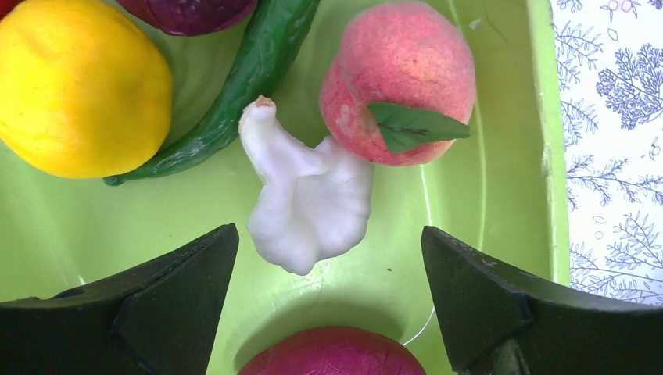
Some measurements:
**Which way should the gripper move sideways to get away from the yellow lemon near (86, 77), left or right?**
Right.

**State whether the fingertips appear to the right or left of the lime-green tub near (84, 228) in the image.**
Right.

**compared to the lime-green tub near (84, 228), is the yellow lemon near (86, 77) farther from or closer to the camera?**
Closer.

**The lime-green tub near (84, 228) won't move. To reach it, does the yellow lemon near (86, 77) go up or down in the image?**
Down.

